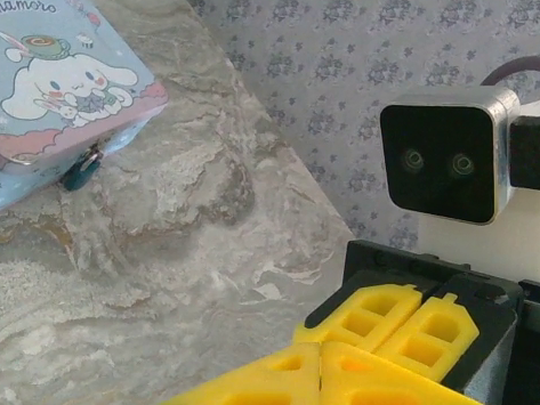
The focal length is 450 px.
Please report how much more distance separates the camera from pixel column 78, row 163 than from pixel column 451, row 378.
Pixel column 78, row 163 is farther by 27 cm.
Please report how much more distance separates the camera from pixel column 180, row 315 than from the light-blue cartoon tin @ column 39, row 84.
Pixel column 180, row 315 is farther by 7 cm.
Please report how much more distance separates the camera from the tiny dark padlock @ column 82, row 168 than from pixel column 441, row 170.
The tiny dark padlock @ column 82, row 168 is farther by 23 cm.
Please report how much more distance separates the camera from pixel column 179, row 270 than from pixel column 53, row 301.
Pixel column 179, row 270 is farther by 9 cm.
